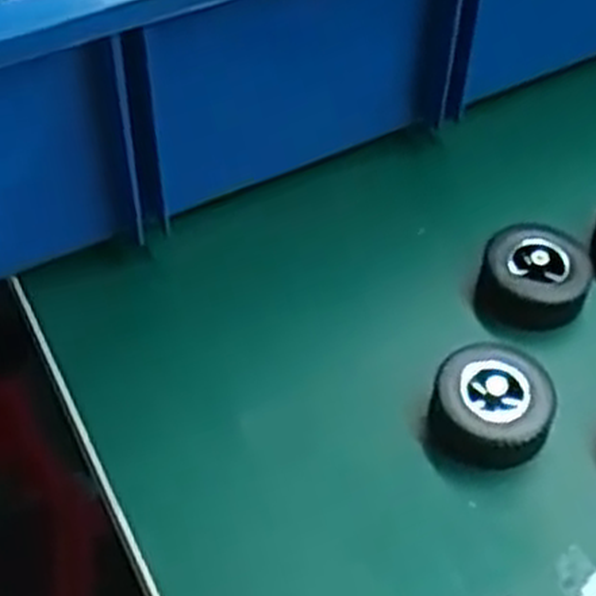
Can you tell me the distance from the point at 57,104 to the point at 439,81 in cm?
16.2

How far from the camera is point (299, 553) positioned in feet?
1.00

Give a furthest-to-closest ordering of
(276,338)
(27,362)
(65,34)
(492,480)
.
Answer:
(27,362) > (276,338) > (492,480) > (65,34)

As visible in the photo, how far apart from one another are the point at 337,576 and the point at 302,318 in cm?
9.5

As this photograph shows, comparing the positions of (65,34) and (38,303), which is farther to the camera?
(38,303)

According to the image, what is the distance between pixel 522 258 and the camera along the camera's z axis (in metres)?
0.37

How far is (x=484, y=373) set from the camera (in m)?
0.33

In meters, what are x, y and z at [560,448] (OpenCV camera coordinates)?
(0.085, 0.049, 0.335)

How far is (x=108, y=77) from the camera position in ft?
1.03

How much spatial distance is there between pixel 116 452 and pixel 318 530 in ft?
0.22

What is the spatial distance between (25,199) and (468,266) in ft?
0.52

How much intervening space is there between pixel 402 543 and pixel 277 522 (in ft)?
0.12

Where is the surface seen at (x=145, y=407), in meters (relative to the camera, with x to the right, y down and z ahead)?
(-0.048, 0.035, 0.335)

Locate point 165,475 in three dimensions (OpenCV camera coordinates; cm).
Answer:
(-4.0, 5.4, 32.2)

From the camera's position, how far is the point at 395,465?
12.83 inches

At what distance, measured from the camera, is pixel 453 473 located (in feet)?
1.06

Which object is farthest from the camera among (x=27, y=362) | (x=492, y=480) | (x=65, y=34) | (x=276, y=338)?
(x=27, y=362)

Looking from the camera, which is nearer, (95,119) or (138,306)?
(95,119)

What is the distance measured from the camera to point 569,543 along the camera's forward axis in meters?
0.31

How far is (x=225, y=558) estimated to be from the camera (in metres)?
0.30

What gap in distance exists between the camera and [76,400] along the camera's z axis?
0.34 metres

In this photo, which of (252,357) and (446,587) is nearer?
(446,587)

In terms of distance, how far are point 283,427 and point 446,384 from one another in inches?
2.13
